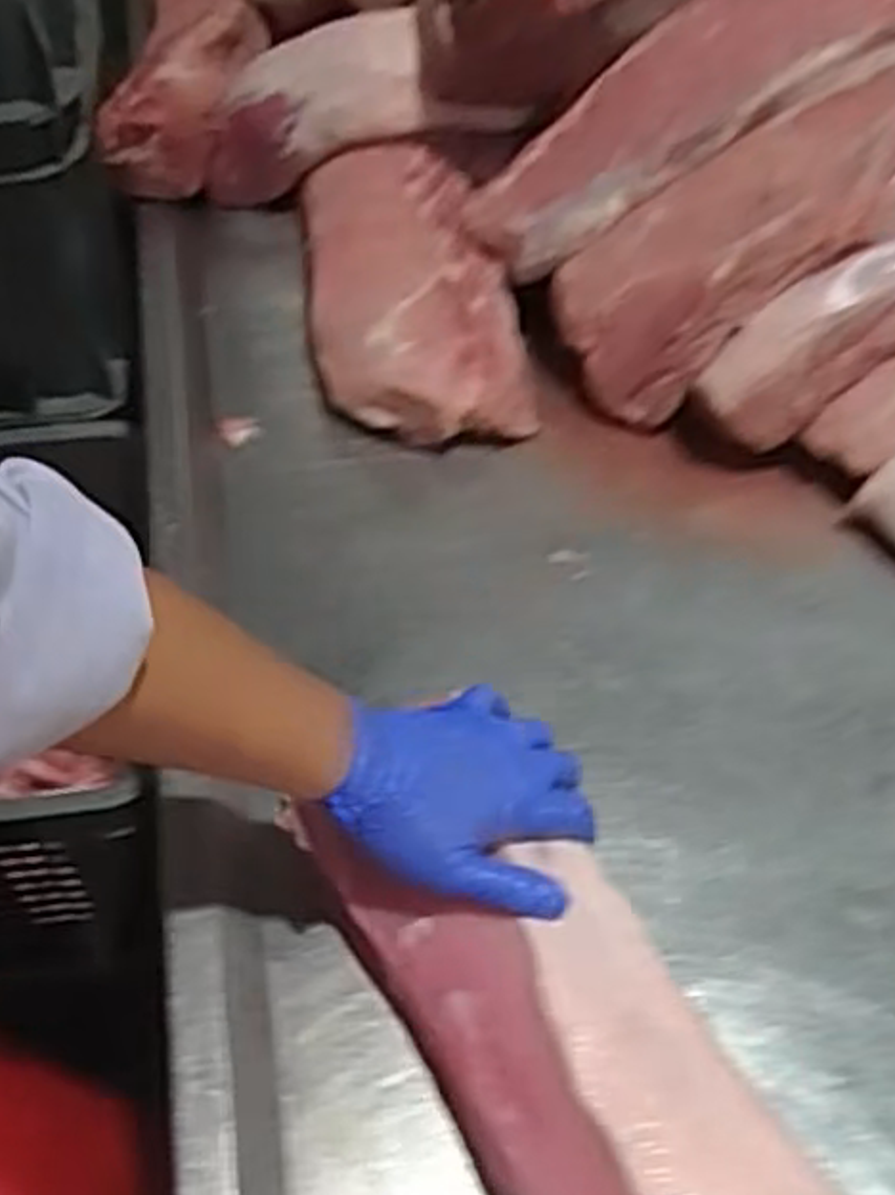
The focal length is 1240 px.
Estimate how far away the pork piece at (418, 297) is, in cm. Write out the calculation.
Endpoints: (422, 143), (424, 450)
True span ≈ 23.1 cm
Span in the image = sqrt((424 - 422)^2 + (450 - 143)^2) = 307 px
Depth = focal length * true span / span in the image = 1240 * 23.1 / 307 = 93.3 cm
